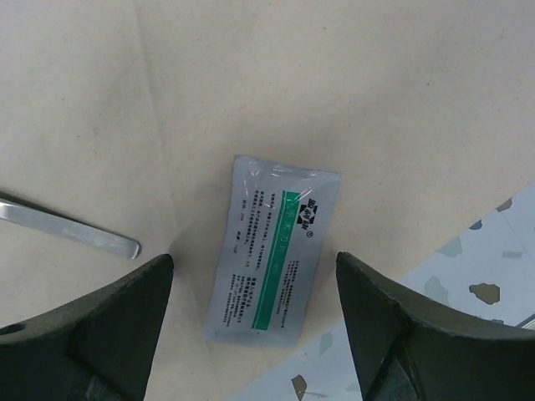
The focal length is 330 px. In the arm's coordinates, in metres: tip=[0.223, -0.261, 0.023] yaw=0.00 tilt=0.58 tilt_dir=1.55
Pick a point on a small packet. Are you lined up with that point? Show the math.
Small packet: pixel (281, 204)
Going straight down, the gripper lands at: (255, 252)
Offset right in the image ≈ 0.012 m
Offset up in the image ≈ 0.024 m
Image right, in the arm's axes = (cos(yaw), sin(yaw)) = (cos(0.00), sin(0.00)) = (1.000, 0.000)
Image up, in the arm's axes = (-sin(yaw), cos(yaw)) = (0.000, 1.000)
Move = offset right × image right + offset up × image up = 0.012 × (1.000, 0.000) + 0.024 × (0.000, 1.000) = (0.012, 0.024) m
Target = tip + move = (0.223, -0.261) + (0.012, 0.024) = (0.235, -0.237) m
Length of the move = √(0.012² + 0.024²) = 0.027 m
Lined up (within 0.02 m)? 0.027 ≥ 0.02, so no
